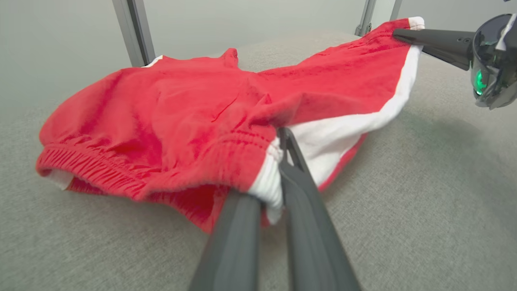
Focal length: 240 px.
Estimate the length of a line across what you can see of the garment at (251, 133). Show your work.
Real size ≈ 25.3 cm
Edges: (36, 167), (399, 111)
Size in pixels = √((399 − 36)² + (167 − 111)²) = 367 px
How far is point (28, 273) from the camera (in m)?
0.129
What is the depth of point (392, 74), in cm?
22.1
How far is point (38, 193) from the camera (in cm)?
16.9
